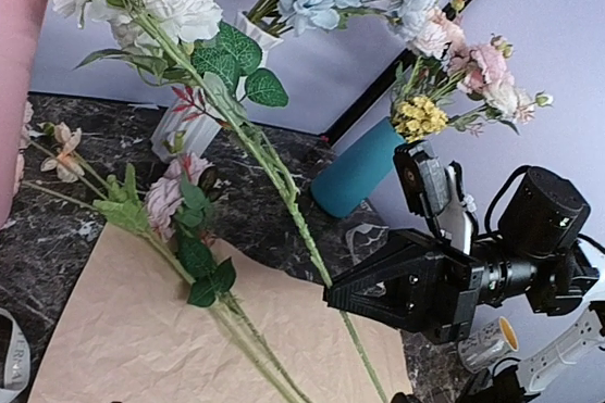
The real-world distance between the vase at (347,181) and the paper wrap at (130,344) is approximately 48.8 centimeters.
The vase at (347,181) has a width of 8.5 centimeters.
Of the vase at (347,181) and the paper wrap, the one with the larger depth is the vase.
